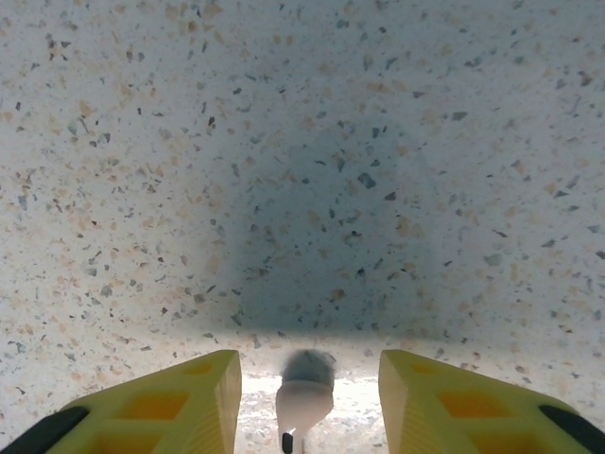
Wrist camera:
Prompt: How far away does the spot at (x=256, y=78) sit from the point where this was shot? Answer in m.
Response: 0.097 metres.

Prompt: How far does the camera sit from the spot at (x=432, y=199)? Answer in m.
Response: 0.098 metres.

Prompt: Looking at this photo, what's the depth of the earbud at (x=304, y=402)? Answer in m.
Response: 0.104 metres.

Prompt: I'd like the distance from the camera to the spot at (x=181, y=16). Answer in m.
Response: 0.096 metres.

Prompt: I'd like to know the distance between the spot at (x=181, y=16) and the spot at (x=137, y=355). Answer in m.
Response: 0.098 metres.

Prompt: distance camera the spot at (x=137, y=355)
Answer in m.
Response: 0.114 metres.

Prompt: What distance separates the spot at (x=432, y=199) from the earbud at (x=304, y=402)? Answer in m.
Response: 0.066 metres.

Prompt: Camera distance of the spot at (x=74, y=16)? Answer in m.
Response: 0.099 metres.

